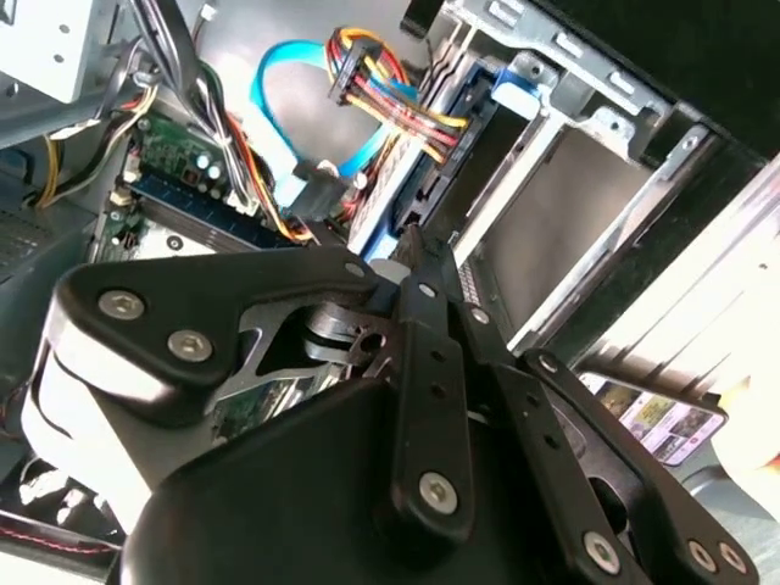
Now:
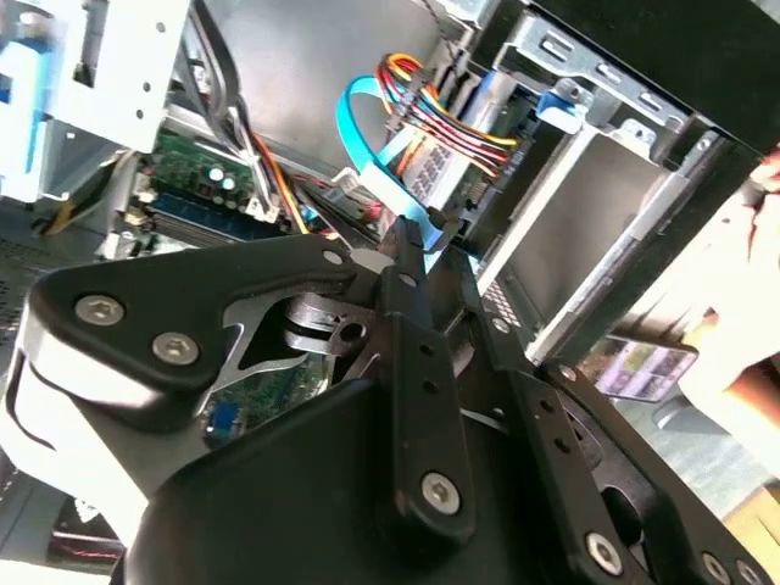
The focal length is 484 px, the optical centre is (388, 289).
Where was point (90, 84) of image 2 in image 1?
[9, 21]
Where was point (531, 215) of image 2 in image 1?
[491, 212]
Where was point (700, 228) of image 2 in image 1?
[686, 243]
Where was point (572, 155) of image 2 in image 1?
[537, 147]
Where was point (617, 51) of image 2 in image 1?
[576, 19]
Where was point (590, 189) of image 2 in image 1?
[583, 203]
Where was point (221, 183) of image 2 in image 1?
[206, 171]
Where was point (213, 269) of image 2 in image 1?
on the gripper
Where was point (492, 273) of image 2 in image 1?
hidden
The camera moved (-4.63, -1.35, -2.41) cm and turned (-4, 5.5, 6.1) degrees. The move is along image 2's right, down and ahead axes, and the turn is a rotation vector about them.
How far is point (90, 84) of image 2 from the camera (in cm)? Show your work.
Match in image 1: (9, 21)
Lens distortion: small
With the camera's turn undone = (9, 21) rotated by (4, -5.5, -6.1) degrees = (-124, -2)
Shift in x = -124 - 90 = -214 px
Pixels from centre = -124 - 388 = -512 px
Depth = (focal length · move right - pixels from centre · move ahead) / shift = (484 · (-4.63) - (-512) · (-2.41)) / (-214) = (-2240.92 - 1233.92) / (-214) = -3474.84 / (-214) = 16.2 cm
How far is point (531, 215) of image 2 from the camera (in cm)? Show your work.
Match in image 1: (491, 212)
Lens distortion: small
With the camera's turn undone = (491, 212) rotated by (4, -5.5, -6.1) degrees = (434, 170)
Shift in x = 434 - 531 = -97 px
Pixels from centre = 434 - 388 = 46 px
Depth = (focal length · move right - pixels from centre · move ahead) / shift = (484 · (-4.63) - 46 · (-2.41)) / (-97) = (-2240.92 - (-110.86)) / (-97) = -2130.06 / (-97) = 22.0 cm
